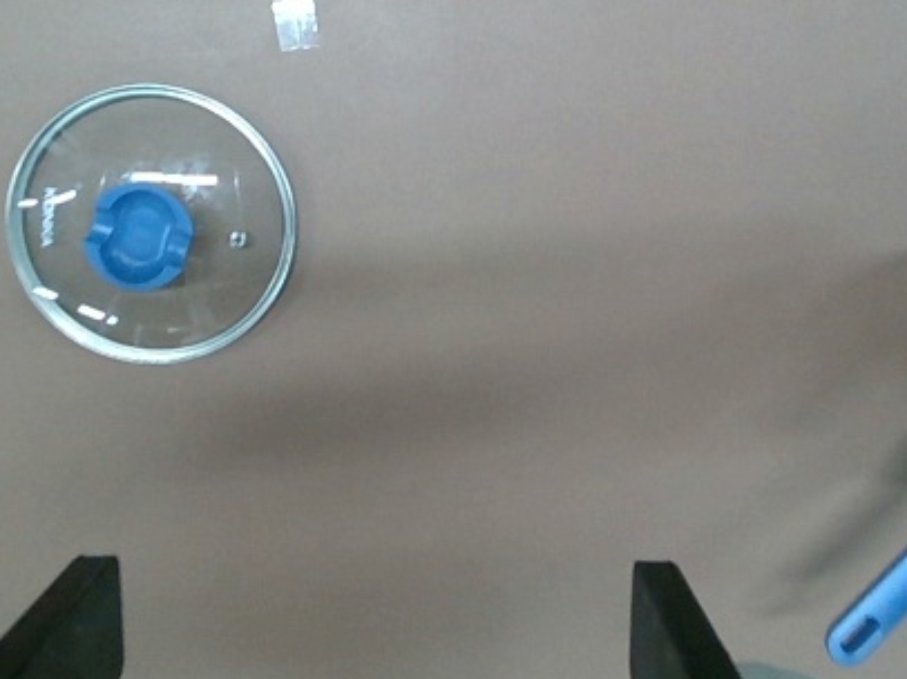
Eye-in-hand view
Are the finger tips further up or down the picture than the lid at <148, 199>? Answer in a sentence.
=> In the picture, the finger tips appear further down.
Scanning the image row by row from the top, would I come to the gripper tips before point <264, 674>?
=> Yes.
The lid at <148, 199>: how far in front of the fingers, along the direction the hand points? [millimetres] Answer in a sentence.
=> That'd be 348 mm.
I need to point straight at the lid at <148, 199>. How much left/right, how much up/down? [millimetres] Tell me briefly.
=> Approximately 158 mm to the left and 60 mm up.
